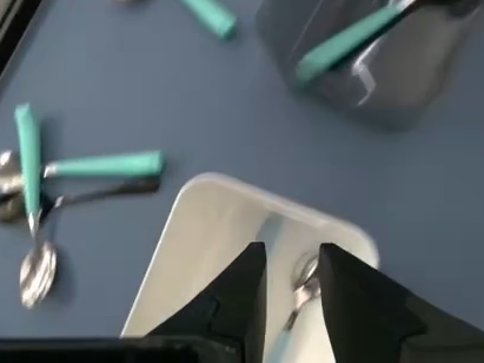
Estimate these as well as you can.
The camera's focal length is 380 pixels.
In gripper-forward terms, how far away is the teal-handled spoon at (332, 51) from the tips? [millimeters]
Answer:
Estimated 249 millimeters.
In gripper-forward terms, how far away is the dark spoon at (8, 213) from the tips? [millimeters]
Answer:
Estimated 240 millimeters.
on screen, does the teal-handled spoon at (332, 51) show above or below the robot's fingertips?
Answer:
The teal-handled spoon at (332, 51) appears above the robot's fingertips in the 2D image.
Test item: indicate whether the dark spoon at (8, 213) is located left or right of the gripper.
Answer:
It's left for the dark spoon at (8, 213).
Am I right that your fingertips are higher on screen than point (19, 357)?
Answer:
Yes.
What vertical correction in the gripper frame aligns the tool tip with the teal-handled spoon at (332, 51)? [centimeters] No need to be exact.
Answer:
Go 6 centimeters up.
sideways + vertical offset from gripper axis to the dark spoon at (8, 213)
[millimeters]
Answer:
You'd move 254 millimeters left and 89 millimeters down.
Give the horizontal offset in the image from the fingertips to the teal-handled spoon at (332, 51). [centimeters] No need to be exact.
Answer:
My estimate is 5 centimeters right.
